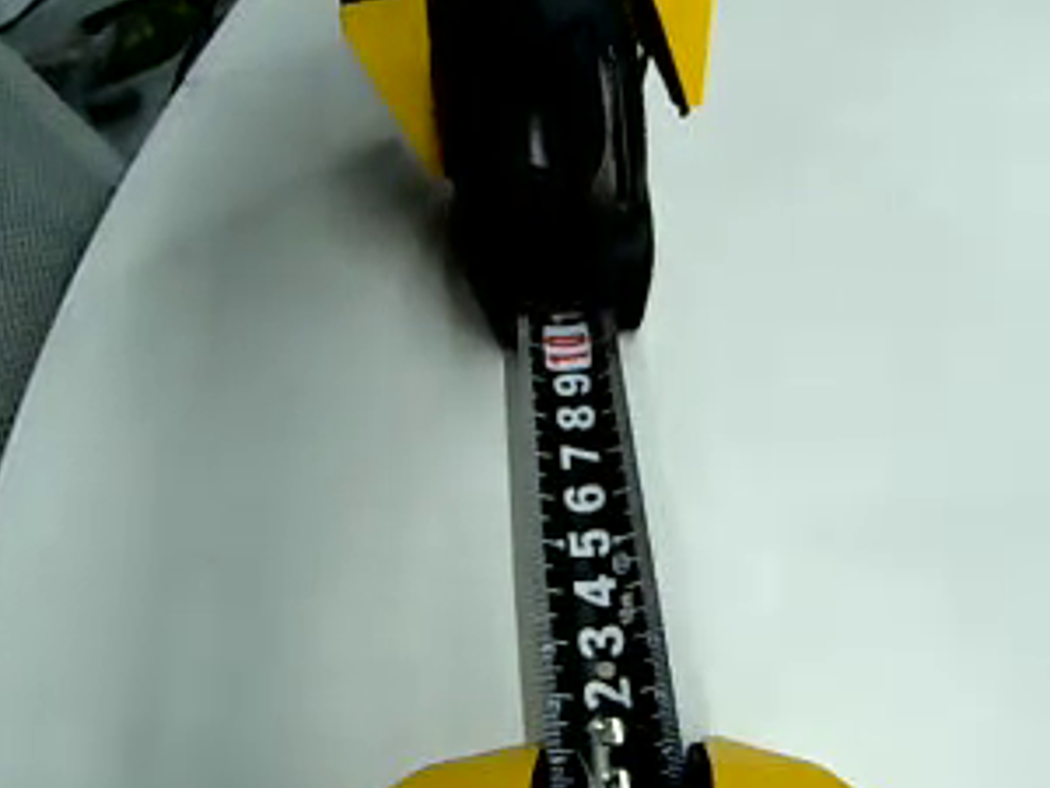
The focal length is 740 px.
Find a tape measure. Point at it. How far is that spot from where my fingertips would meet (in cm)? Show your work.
Where the fingertips would meet: at (645, 716), depth ≈ 12.5 cm
Tape measure: at (600, 677), depth ≈ 12.3 cm
Forward = object depth - fingertip depth = 12.3 - 12.5 = -0.2 cm
Right of the fingertips ≈ -0.8 cm
Down from the fingertips ≈ -0.9 cm
Total distance = √(forward² + right² + down²) = √((-0.2)² + (-0.8)² + (-0.9)²) = 1.2 cm
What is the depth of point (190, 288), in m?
0.206
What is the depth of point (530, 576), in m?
0.143
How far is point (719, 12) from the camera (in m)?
0.320
